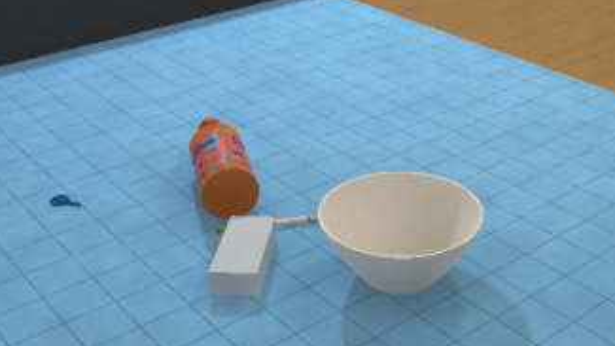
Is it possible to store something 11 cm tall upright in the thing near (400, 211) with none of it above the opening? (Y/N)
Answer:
N
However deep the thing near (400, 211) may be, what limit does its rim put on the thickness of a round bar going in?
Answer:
roughly 16 cm
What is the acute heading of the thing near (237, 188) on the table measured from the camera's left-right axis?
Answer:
roughly 77°
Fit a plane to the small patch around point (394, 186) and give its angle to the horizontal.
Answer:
roughly 66°
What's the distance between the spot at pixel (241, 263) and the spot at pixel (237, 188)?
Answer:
roughly 13 cm
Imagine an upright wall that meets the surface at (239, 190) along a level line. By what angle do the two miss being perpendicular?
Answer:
roughly 90°
